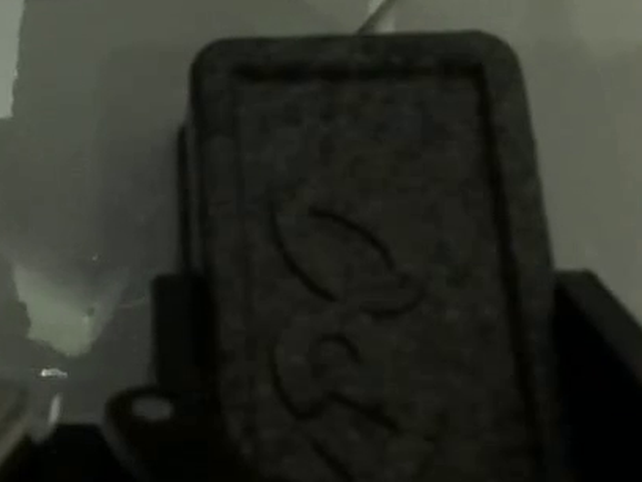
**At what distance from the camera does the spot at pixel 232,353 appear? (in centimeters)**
14.9 centimeters

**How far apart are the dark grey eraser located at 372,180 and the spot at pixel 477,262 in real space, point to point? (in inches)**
0.7 inches

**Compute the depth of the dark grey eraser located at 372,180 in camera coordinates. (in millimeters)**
160 millimeters

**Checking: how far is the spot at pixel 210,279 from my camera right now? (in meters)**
0.154 meters

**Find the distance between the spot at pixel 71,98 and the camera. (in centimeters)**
19.9 centimeters

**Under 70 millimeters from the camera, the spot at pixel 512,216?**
Nope

